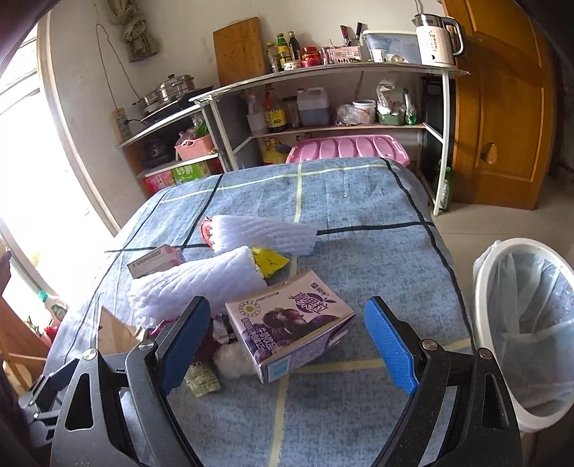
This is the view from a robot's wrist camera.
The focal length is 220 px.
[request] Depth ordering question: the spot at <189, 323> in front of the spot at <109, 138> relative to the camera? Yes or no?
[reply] yes
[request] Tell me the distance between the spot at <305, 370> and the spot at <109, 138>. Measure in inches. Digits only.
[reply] 60
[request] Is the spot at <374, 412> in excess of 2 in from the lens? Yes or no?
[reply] yes
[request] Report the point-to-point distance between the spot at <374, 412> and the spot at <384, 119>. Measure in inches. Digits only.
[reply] 47
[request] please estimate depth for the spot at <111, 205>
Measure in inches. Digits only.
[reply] 41
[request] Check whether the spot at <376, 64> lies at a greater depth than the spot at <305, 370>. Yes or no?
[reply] yes
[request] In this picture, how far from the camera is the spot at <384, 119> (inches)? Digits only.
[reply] 37
